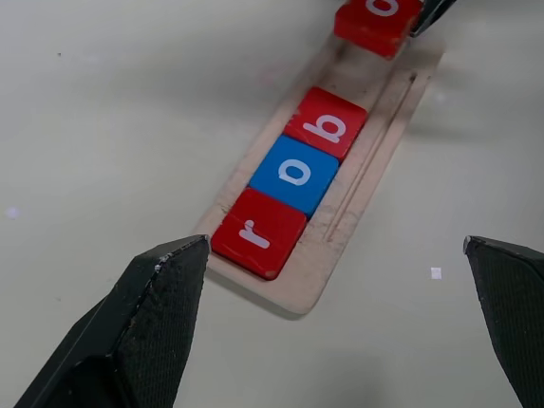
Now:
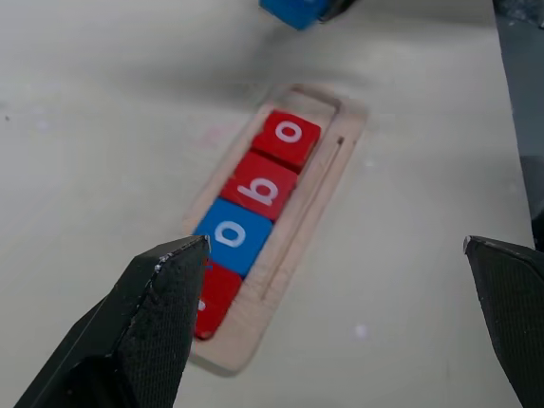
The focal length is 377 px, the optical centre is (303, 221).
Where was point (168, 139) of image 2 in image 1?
[228, 76]
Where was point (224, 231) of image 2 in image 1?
[288, 168]
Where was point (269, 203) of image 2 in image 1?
[336, 141]
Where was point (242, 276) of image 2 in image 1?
[308, 216]
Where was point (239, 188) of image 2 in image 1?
[304, 125]
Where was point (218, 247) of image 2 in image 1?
[282, 184]
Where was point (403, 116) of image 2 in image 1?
[486, 50]
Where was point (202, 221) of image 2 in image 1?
[264, 160]
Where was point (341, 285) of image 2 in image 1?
[414, 230]
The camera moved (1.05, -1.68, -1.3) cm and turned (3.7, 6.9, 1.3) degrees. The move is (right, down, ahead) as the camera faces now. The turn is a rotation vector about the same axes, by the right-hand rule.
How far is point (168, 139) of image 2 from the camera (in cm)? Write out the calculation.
Match in image 1: (228, 76)
Lens distortion: small
Corrected for the turn = (228, 76) rotated by (-3.7, -6.9, -1.3) degrees = (179, 101)
Shift in y = 101 - 139 = -38 px
Pixels from centre = 101 - 221 = -120 px
Depth = (focal length · move down - pixels from centre · move ahead) / shift = (377 · (-1.68) - (-120) · (-1.3)) / (-38) = (-633.36 - 156) / (-38) = -789.36 / (-38) = 20.8 cm
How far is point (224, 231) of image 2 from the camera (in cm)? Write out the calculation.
Match in image 1: (288, 168)
Lens distortion: small
Corrected for the turn = (288, 168) rotated by (-3.7, -6.9, -1.3) degrees = (241, 193)
Shift in y = 193 - 231 = -38 px
Pixels from centre = 193 - 221 = -28 px
Depth = (focal length · move down - pixels from centre · move ahead) / shift = (377 · (-1.68) - (-28) · (-1.3)) / (-38) = (-633.36 - 36.4) / (-38) = -669.76 / (-38) = 17.6 cm
